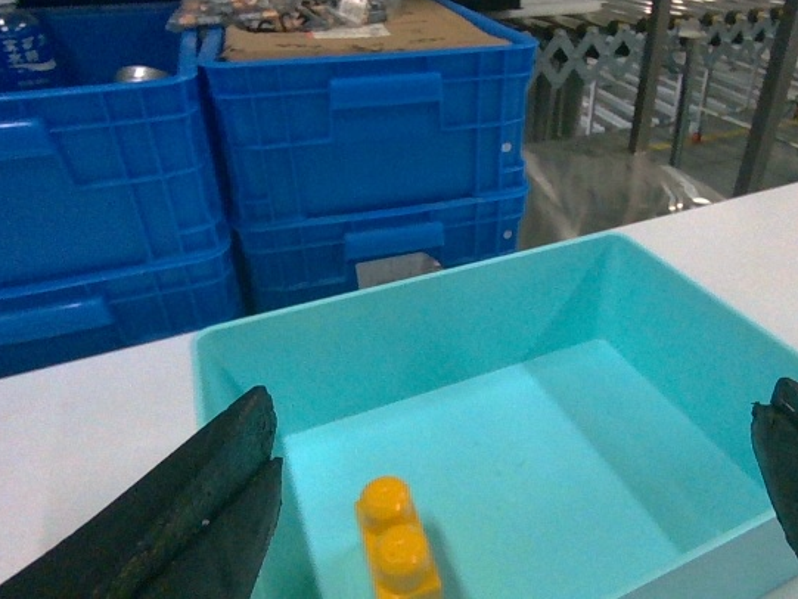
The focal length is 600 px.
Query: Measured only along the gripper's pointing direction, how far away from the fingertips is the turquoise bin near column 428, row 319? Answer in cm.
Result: Still 26.7 cm.
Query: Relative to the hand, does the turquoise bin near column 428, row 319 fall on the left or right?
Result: Pretty sure it's left.
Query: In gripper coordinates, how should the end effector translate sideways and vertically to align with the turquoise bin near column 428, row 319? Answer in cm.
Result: It's 3.7 cm to the left and 18.0 cm down.
